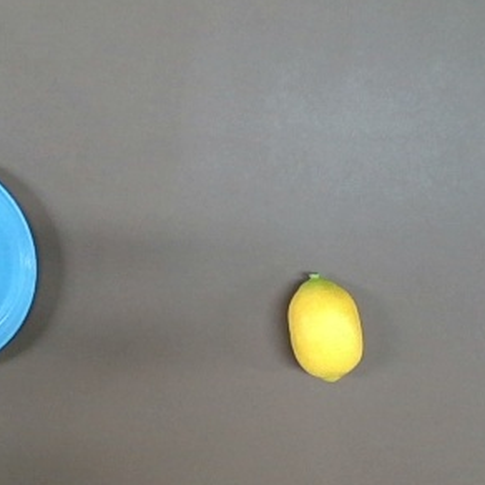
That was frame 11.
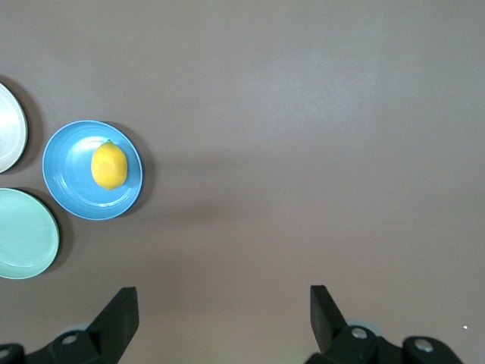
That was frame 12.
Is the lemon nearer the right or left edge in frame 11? right
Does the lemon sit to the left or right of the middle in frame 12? left
